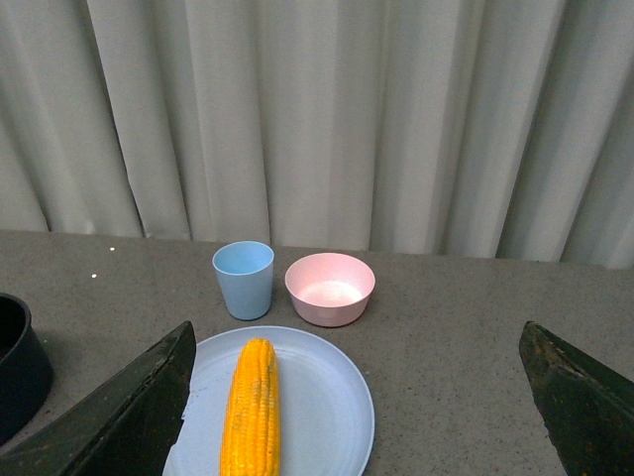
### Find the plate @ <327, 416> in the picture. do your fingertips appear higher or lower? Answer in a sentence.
The fingertips are higher in the picture.

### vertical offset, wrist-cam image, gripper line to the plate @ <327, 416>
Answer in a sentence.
Offset is 10.6 in down.

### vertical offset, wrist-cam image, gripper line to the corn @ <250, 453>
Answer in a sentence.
Offset is 8.6 in down.

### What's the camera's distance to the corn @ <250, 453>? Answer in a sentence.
It's about 11.8 in away.

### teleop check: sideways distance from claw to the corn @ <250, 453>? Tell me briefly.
About 2.3 in left.

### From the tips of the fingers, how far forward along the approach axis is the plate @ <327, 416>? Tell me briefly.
Something like 6.8 in.

